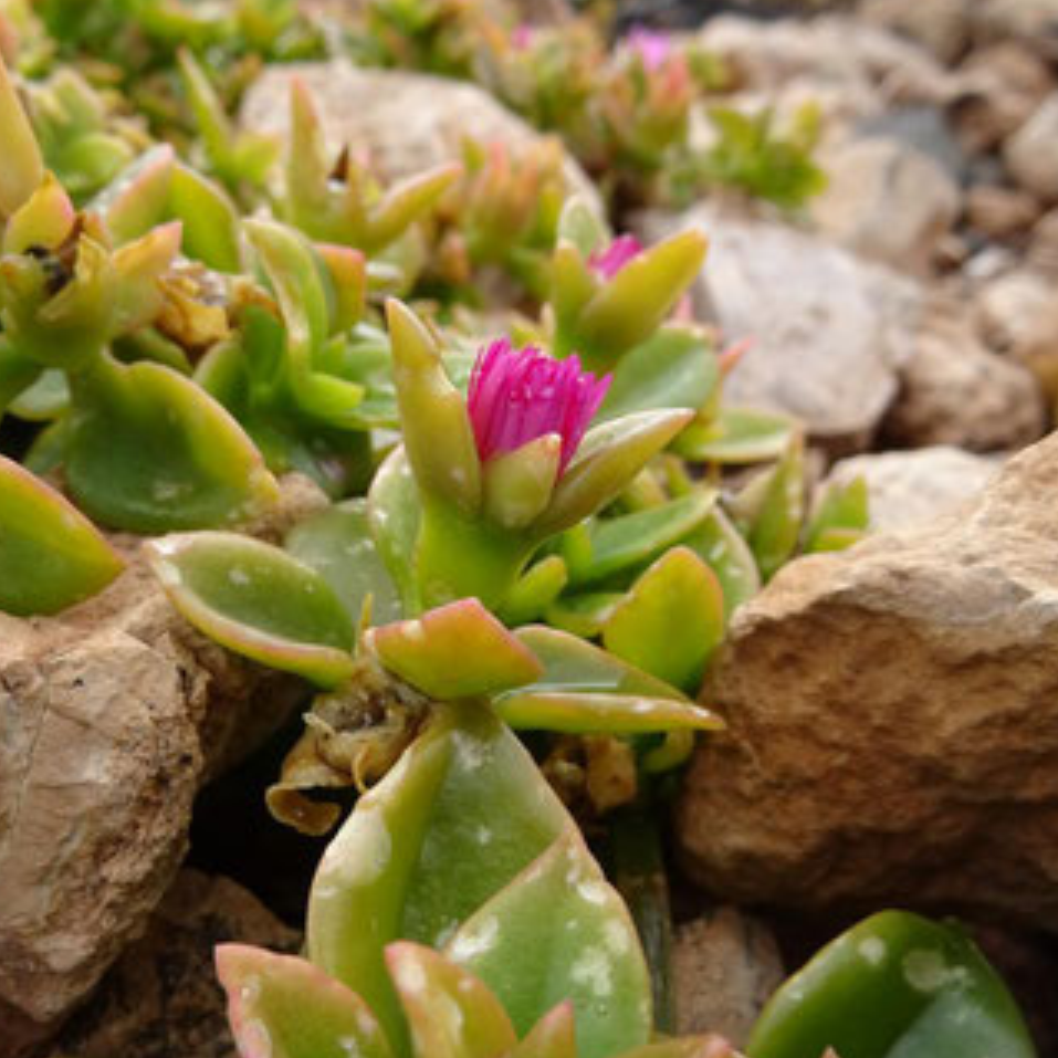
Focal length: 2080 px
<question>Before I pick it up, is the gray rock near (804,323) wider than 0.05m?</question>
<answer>no</answer>
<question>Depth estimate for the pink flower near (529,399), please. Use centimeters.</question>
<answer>16.2cm</answer>
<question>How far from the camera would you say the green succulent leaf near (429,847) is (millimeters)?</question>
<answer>164mm</answer>
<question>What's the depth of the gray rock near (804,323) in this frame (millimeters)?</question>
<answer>302mm</answer>
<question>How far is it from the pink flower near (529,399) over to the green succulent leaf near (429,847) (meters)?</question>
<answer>0.036m</answer>
